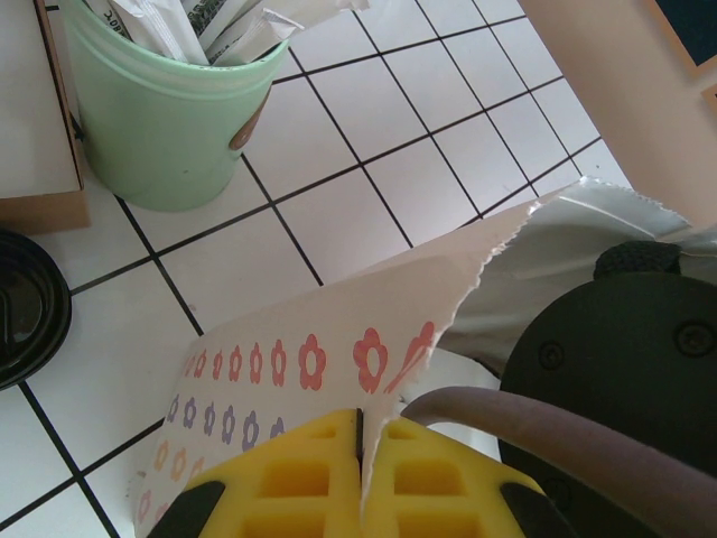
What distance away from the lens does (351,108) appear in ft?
1.396

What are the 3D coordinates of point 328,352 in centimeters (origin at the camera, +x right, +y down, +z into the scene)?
(-0.7, 2.1, 11.7)

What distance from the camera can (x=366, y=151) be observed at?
0.419m

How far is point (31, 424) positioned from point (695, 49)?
775 millimetres

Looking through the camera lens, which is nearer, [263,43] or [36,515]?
[263,43]

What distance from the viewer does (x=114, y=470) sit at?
0.263 metres

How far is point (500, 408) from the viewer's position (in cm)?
7.3

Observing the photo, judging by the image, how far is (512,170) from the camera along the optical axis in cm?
50.7

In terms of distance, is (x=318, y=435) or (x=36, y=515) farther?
(x=36, y=515)

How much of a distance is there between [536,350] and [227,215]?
28.3cm

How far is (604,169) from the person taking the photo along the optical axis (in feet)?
1.953

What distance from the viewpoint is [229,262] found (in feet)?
1.083

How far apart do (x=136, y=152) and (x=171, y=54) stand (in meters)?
0.091

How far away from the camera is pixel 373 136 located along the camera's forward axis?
0.428 meters

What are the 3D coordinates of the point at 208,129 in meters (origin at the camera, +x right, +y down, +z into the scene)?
(-0.079, -0.076, 0.236)

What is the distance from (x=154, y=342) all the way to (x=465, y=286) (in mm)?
264

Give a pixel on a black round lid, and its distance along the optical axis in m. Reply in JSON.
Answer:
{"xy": [22, 308], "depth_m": 0.250}

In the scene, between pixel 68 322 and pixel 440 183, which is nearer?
pixel 68 322
